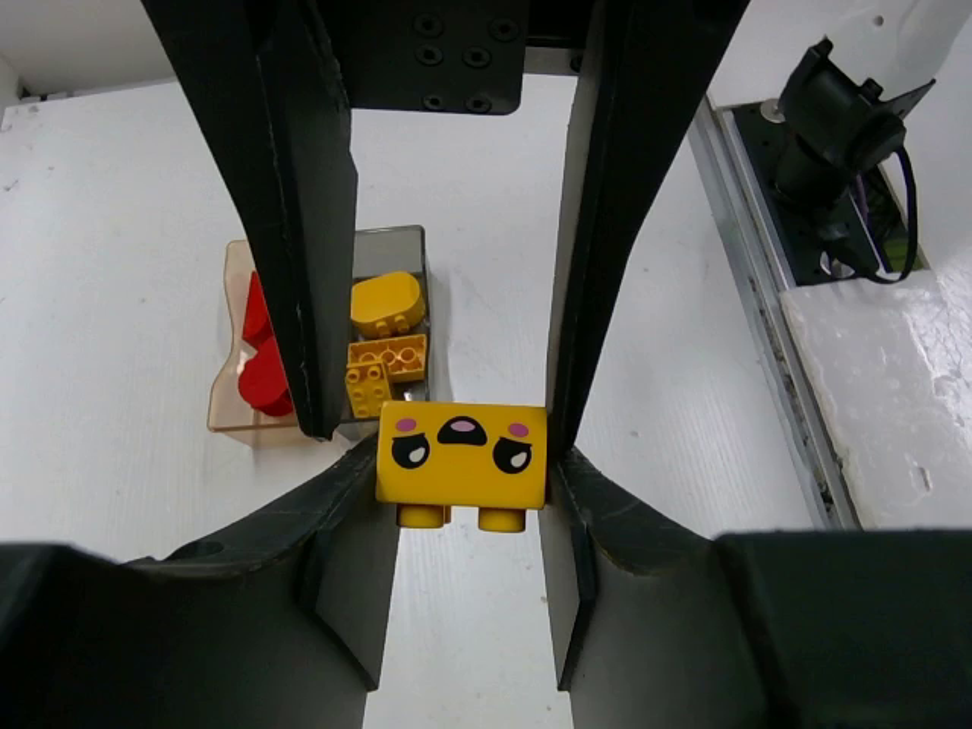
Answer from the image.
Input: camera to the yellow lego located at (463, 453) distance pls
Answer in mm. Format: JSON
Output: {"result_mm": 111}
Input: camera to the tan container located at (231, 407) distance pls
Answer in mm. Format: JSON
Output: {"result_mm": 451}
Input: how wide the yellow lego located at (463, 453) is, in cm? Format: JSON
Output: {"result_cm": 1.9}
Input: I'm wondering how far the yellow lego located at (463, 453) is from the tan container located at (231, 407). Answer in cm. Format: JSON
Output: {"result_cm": 39.1}
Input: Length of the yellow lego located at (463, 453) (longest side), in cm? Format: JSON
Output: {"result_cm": 3.3}
